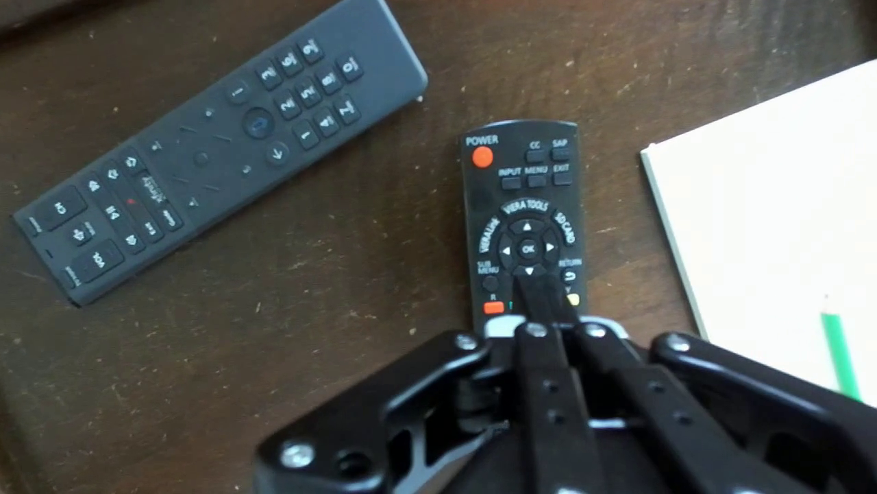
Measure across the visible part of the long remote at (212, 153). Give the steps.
Actual size ~ 16.8 cm
Opposite edges: (43, 261), (403, 33)
Size in the image = sqrt((403 - 43)**2 + (261 - 33)**2) = 426 px
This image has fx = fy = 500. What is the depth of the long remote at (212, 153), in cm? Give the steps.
Distance = focal length * actual size / size in the image = 500 * 16.8 / 426 = 19.7 cm
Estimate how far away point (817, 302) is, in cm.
24.2
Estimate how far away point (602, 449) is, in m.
0.088
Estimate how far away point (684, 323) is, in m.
0.241
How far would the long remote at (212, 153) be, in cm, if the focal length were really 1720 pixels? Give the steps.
Distance = focal length * actual size / size in the image = 1720 * 16.8 / 426 = 67.8 cm
